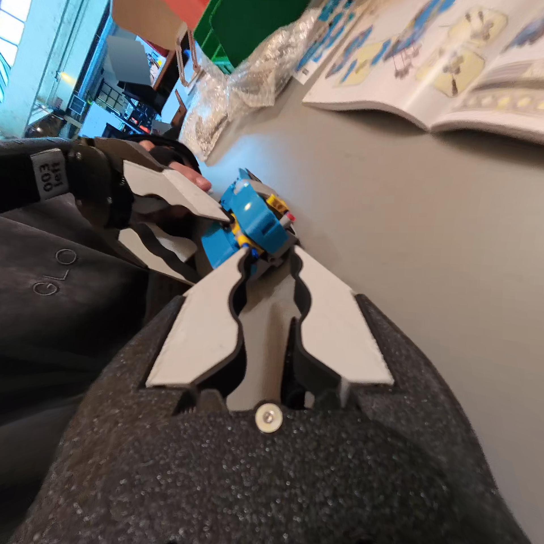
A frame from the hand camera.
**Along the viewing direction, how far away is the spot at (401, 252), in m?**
The depth is 0.136 meters.

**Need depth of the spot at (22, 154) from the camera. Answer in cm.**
The camera is 16.5 centimeters from the spot at (22, 154).

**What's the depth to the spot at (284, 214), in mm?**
Roughly 183 millimeters.

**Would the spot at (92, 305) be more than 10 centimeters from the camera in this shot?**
Yes

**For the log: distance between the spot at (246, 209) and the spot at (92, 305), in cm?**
Estimated: 27.0 centimeters.

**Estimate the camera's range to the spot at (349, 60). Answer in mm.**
224 millimeters or so.

